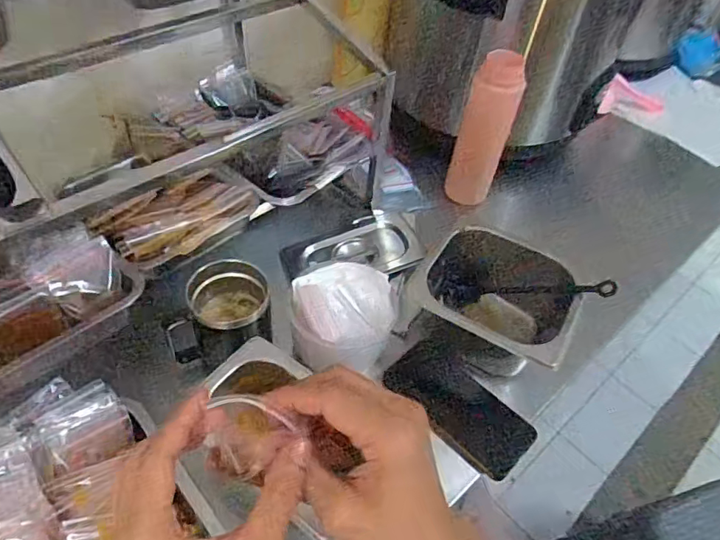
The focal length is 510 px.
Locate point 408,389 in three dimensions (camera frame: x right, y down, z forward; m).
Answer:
(0.057, 0.144, 0.615)

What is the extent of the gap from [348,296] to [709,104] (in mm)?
934

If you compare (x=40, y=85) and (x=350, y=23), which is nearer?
(x=40, y=85)

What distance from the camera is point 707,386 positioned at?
1.500 metres

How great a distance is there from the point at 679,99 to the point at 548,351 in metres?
0.947

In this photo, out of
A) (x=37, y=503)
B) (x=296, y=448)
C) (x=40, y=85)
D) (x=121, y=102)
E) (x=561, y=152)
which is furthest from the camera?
(x=561, y=152)

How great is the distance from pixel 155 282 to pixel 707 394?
1.558 metres

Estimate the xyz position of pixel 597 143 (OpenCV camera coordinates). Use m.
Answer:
(0.473, -0.253, 1.064)

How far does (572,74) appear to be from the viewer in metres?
0.843

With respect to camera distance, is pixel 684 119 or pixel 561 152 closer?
pixel 561 152

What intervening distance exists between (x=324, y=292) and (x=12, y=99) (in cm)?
50.5

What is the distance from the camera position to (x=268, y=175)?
2.213 feet

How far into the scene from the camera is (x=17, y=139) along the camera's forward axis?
27.01 inches

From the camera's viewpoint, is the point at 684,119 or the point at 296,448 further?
the point at 684,119

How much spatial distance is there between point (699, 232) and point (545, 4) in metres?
0.634

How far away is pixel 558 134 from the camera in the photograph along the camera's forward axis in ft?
3.079

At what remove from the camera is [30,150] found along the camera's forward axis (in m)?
0.703

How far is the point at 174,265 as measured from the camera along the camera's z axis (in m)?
0.568

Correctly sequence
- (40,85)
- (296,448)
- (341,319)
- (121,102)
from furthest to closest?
(121,102) → (40,85) → (341,319) → (296,448)

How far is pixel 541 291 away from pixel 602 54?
433 millimetres

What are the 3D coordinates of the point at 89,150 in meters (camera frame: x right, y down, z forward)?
(-0.412, -0.182, 0.762)

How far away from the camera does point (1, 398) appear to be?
45.1 cm

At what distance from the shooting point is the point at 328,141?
752 millimetres
